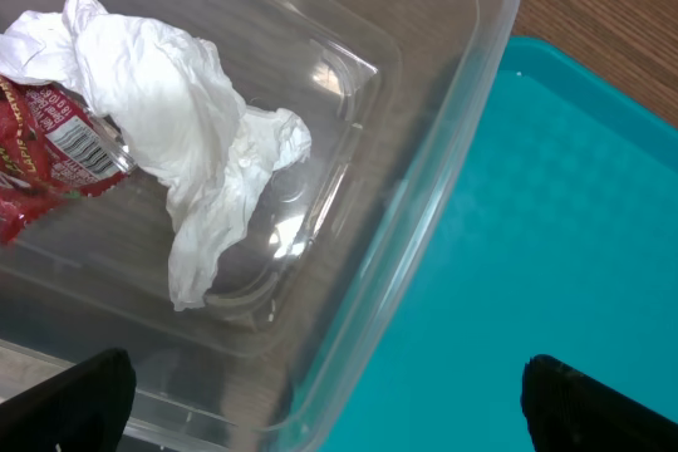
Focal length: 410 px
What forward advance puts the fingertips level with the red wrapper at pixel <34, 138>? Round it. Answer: Close to 10 centimetres.
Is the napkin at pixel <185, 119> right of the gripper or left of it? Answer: The napkin at pixel <185, 119>? left.
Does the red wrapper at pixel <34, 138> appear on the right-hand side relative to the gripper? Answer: No
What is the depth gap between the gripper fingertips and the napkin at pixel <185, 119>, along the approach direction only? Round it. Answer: The napkin at pixel <185, 119> is 9 centimetres ahead.
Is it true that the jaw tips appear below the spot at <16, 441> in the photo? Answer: No.
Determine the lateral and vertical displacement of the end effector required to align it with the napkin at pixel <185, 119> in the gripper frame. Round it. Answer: It's 6 centimetres left and 4 centimetres up.
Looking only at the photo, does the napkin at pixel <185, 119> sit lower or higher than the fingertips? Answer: The napkin at pixel <185, 119> is higher in the photo.
